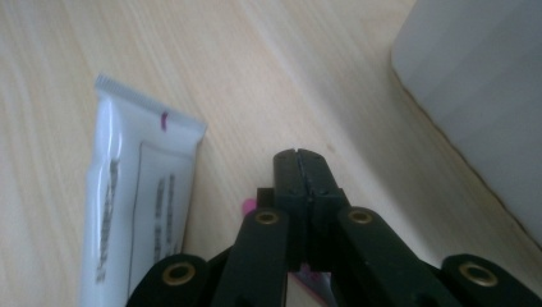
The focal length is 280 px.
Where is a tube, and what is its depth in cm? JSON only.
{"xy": [137, 192], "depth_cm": 8.1}
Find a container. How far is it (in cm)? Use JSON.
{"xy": [480, 96], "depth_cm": 9.7}
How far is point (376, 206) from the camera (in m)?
0.114
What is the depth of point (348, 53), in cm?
13.7
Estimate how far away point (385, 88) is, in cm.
13.1
